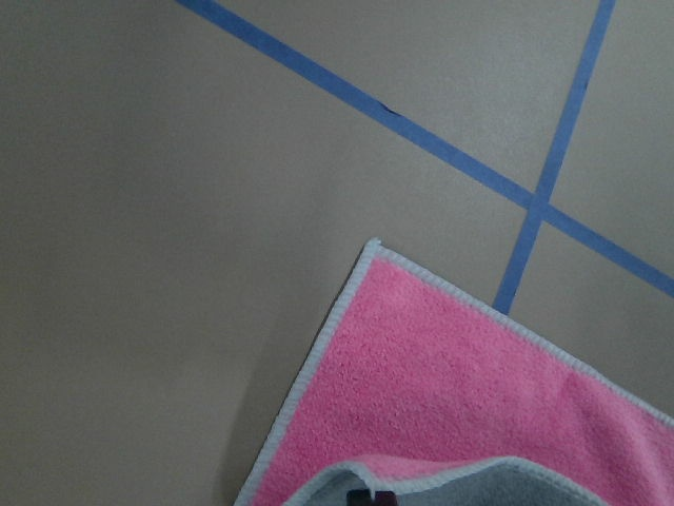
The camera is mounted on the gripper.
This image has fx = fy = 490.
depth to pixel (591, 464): 10.1 inches
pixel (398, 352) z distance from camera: 9.3 inches
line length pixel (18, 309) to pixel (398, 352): 6.6 inches
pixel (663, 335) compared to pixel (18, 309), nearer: pixel (18, 309)
